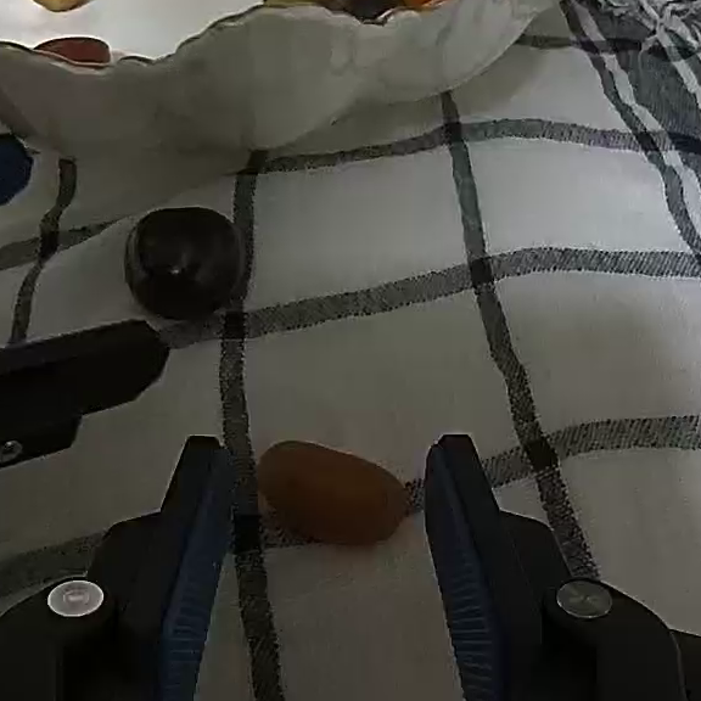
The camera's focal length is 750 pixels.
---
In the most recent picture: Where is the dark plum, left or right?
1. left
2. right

1. left

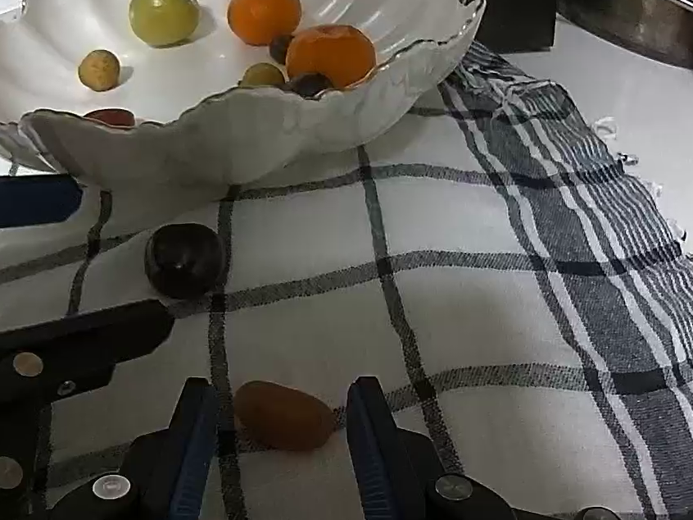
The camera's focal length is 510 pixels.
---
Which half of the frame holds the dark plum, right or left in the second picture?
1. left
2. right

1. left

